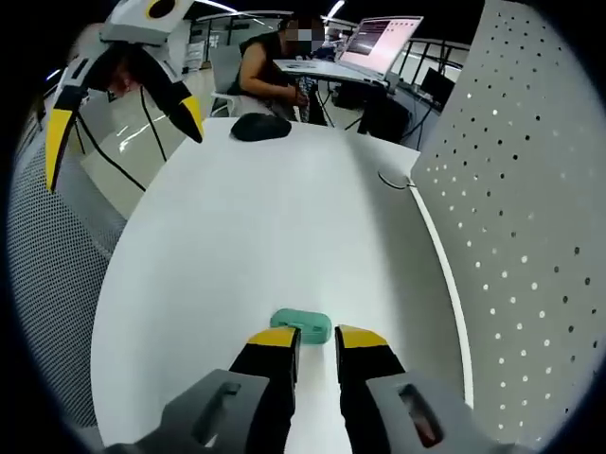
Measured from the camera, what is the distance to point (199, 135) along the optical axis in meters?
0.15

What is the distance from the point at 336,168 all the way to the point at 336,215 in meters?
0.09

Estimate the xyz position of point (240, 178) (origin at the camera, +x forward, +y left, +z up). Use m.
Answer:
(0.229, 0.091, 0.067)

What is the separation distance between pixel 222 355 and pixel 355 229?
177 mm

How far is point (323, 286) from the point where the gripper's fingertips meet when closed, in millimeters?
41

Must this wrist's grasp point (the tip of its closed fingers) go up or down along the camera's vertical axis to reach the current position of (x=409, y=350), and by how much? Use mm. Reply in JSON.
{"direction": "down", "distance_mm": 50}

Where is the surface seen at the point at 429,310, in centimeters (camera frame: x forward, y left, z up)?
(17.0, -11.7, -8.0)

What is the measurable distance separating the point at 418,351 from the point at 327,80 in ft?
1.68

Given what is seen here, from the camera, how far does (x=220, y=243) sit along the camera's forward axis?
171mm

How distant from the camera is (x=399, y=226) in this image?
23.3 cm

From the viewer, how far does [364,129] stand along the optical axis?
635 mm

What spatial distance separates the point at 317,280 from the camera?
0.17 metres

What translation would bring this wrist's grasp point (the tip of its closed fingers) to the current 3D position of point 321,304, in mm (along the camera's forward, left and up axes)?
(30, 6, -3)

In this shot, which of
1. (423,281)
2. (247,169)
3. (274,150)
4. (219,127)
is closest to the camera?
(423,281)

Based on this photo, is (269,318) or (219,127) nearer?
(269,318)

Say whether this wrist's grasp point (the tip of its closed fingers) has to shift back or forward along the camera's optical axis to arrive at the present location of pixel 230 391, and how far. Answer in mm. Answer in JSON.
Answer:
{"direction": "back", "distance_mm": 80}

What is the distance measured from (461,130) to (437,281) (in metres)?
0.19

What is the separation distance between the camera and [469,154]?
0.553 ft

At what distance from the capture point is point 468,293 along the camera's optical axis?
0.16 metres

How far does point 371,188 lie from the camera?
0.880 feet

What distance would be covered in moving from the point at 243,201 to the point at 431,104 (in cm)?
247.9

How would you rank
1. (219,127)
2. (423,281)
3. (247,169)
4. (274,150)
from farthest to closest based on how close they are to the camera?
(219,127) > (274,150) > (247,169) > (423,281)

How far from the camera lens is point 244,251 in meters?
0.17

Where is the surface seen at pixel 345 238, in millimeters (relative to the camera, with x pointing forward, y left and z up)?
(204, -31, -6)

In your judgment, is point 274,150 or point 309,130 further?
point 309,130

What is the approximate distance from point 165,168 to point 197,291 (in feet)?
0.65

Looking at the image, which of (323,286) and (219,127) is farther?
(219,127)
